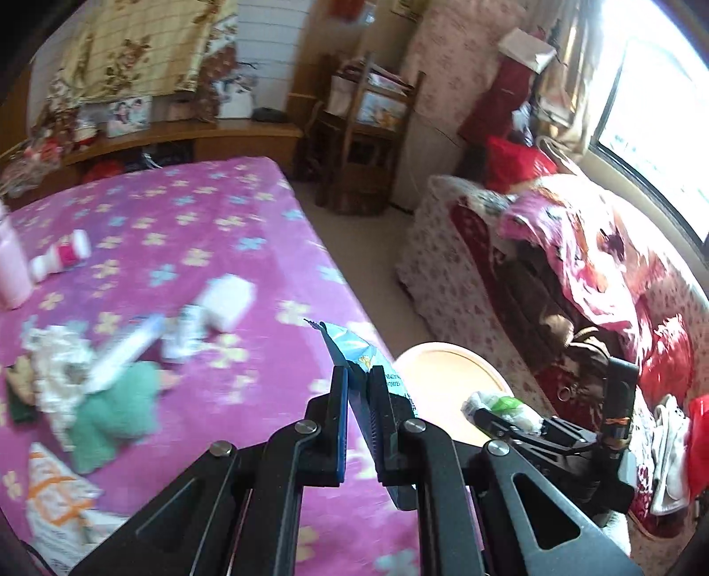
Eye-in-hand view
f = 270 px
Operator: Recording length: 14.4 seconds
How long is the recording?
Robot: 14.4 seconds
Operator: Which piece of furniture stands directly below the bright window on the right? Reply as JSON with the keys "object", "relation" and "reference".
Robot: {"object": "sofa", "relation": "below", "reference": "window"}
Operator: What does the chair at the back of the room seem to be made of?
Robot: The chair seems to be made of wood.
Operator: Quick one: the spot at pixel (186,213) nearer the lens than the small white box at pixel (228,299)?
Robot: nope
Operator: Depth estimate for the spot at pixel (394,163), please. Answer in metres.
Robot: about 1.373 m
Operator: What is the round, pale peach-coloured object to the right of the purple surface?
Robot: It looks like a round basin or bin.
